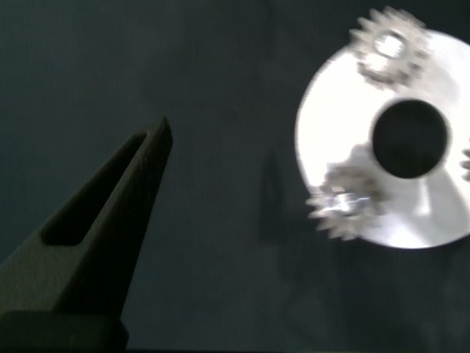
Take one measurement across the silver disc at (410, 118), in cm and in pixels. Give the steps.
Physical span ~ 13.5 cm
Edge pixels: (368, 240), (440, 33)
Span in pixels = sqrt((440 - 368)**2 + (240 - 33)**2) = 219 px
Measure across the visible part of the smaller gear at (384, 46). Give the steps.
Physical span ~ 4.0 cm
Edge pixels: (350, 49), (424, 44)
Span in pixels = sqrt((424 - 350)**2 + (49 - 44)**2) = 74 px
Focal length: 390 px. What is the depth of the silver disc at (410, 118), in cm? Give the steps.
Distance = focal length * physical span / span in pixels = 390 * 13.5 / 219 = 24.0 cm
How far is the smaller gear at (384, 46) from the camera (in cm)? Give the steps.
Distance = focal length * physical span / span in pixels = 390 * 4.0 / 74 = 21.1 cm
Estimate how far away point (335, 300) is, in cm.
25.4
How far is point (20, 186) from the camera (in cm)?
28.8
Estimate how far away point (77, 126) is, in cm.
28.1
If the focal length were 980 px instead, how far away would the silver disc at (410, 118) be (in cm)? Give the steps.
Distance = focal length * physical span / span in pixels = 980 * 13.5 / 219 = 60.4 cm
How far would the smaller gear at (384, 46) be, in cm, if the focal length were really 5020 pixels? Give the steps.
Distance = focal length * physical span / span in pixels = 5020 * 4.0 / 74 = 271.4 cm
